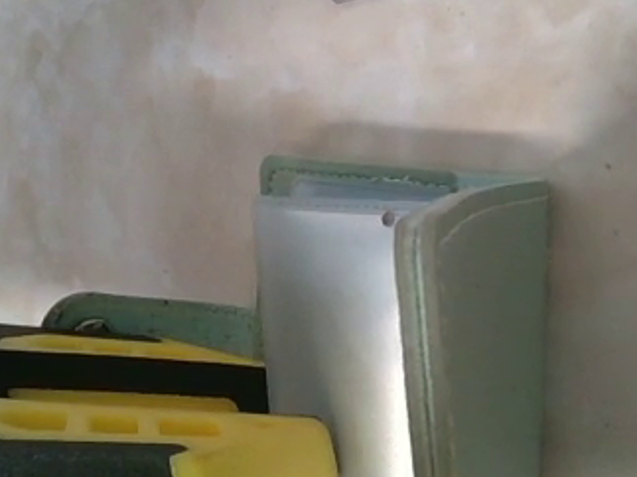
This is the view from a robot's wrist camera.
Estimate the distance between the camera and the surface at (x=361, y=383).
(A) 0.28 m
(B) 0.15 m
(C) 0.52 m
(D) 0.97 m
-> B
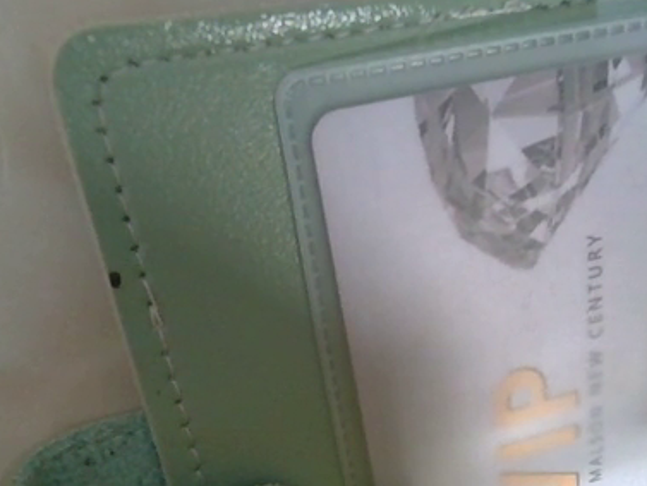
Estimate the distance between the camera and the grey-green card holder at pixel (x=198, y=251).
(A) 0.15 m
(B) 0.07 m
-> B
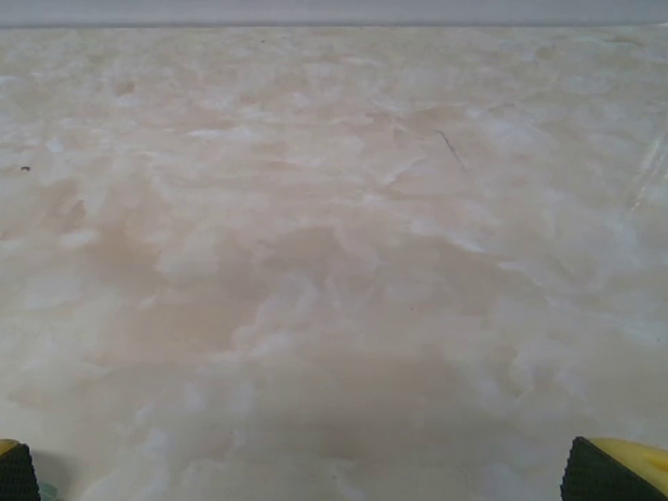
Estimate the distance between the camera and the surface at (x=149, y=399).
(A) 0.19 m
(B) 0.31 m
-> A
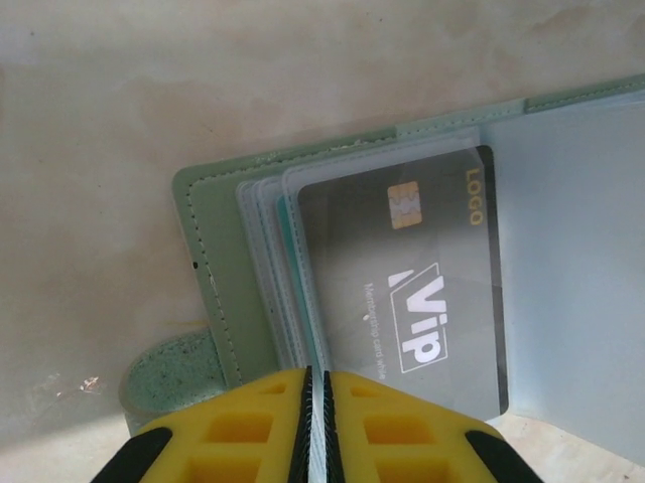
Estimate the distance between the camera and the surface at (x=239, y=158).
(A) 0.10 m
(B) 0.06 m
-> A
